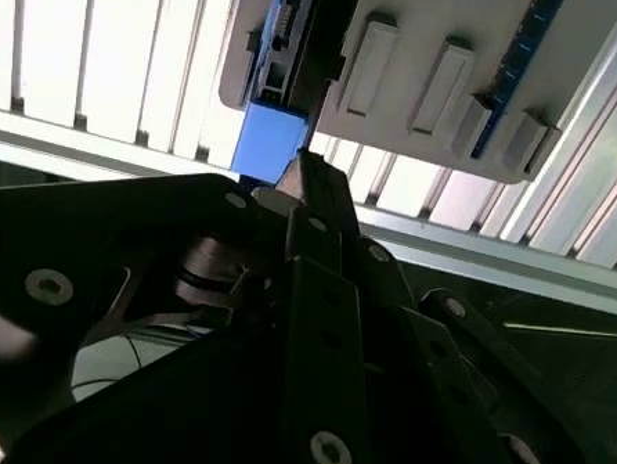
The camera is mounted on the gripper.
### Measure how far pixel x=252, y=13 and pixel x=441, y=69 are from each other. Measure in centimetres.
11.1 centimetres

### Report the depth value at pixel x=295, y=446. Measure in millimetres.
63 millimetres

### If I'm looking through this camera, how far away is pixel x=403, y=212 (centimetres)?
38.1 centimetres

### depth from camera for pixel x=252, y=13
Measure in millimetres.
300 millimetres

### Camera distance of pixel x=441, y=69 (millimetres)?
315 millimetres

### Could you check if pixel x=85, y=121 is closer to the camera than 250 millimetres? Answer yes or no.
no

